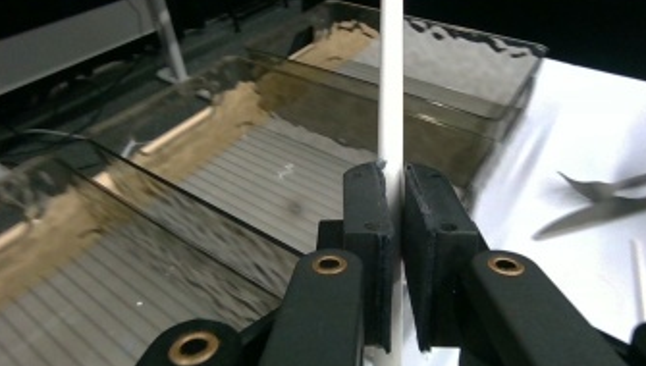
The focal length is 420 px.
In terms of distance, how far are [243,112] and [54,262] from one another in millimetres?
207

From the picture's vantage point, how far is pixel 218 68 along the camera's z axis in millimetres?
396

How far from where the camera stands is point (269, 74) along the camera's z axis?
39.6cm

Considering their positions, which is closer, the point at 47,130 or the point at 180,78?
the point at 47,130

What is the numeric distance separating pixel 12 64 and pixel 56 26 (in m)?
0.195

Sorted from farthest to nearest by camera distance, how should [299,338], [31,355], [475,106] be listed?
[475,106], [31,355], [299,338]

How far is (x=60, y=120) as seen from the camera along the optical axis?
1704 millimetres

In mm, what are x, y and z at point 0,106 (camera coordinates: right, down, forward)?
(-1254, -299, 1707)

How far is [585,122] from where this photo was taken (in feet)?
1.350

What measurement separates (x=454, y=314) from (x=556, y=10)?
984mm

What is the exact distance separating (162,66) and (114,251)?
1855 mm

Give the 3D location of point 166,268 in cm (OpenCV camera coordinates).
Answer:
(-10.7, 5.9, 29.8)

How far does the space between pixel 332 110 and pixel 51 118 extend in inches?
68.65

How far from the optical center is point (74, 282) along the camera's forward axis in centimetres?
31.3

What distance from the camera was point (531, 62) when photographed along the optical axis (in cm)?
40.1

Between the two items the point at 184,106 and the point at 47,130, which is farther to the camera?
the point at 47,130

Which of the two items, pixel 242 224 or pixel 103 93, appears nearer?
pixel 242 224

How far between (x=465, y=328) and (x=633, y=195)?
13.87 inches

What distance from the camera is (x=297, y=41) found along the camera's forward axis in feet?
1.588

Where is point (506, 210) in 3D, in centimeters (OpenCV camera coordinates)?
(15.1, 2.3, 33.4)

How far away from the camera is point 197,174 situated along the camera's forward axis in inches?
15.41

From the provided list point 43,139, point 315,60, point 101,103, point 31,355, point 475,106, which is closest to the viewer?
point 31,355

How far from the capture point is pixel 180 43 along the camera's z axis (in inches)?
85.42
